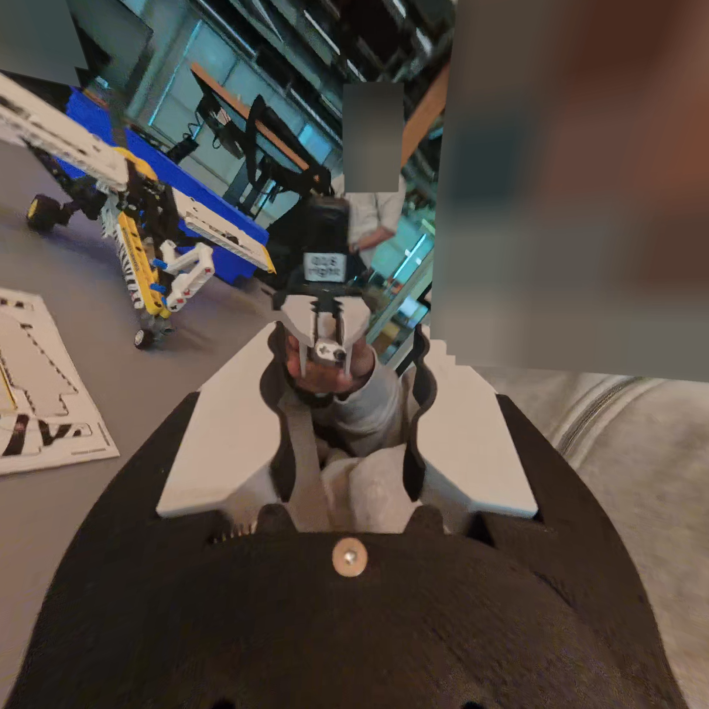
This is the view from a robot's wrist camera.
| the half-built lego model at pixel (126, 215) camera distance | 24.0 cm |
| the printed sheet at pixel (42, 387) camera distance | 14.8 cm |
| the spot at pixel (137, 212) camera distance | 24.2 cm |
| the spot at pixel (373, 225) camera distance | 198.8 cm |
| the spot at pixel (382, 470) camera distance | 22.4 cm |
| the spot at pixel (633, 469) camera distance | 15.1 cm |
